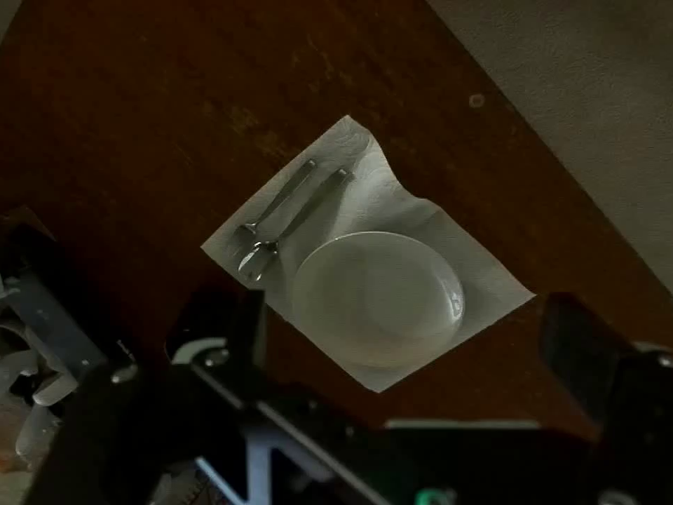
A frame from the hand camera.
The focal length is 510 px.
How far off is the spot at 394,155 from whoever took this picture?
0.582 m, roughly.
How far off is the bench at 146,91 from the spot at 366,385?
~0.512 m
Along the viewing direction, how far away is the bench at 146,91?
It's roughly 0.576 m from the lens.
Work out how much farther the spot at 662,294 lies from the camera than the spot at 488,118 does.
Depth difference is 0.087 m.
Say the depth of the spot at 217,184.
Depth: 0.629 m.
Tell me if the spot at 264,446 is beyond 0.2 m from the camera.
no
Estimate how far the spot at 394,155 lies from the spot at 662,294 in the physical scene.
Looks like 0.363 m.
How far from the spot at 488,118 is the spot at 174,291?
I'd say 0.477 m.
